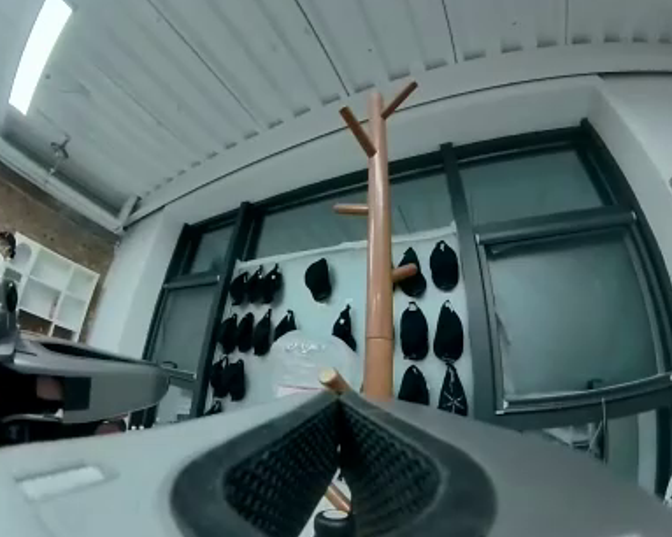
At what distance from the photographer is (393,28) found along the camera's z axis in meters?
1.135

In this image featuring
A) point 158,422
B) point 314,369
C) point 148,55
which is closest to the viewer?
point 314,369

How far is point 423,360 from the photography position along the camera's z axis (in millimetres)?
1168

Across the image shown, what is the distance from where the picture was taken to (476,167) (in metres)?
1.507

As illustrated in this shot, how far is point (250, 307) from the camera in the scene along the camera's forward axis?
5.822 feet

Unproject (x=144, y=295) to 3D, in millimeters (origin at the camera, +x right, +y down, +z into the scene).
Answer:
(-1776, 262, 2149)

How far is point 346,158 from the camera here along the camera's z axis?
172.9cm

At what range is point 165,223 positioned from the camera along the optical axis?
7.934 feet

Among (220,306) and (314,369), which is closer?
(314,369)

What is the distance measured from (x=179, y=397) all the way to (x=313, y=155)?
85.07 inches

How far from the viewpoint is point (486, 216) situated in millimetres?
1354

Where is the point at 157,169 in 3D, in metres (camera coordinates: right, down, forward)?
(-1.762, -0.965, 2.217)

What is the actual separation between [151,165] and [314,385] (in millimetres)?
2634

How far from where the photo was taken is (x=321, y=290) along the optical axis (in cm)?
154.3

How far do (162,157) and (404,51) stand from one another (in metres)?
2.180

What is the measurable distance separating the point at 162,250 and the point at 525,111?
3137 millimetres

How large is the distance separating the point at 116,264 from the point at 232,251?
70.16 inches

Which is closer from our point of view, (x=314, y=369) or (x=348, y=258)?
(x=314, y=369)

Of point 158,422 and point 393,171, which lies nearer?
point 393,171

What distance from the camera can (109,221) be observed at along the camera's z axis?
8.090 feet

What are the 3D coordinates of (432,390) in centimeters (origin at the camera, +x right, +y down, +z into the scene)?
(43.2, 55.2, 109.4)

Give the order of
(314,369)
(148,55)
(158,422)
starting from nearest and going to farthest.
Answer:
1. (314,369)
2. (148,55)
3. (158,422)

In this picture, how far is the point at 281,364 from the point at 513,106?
5.622 ft
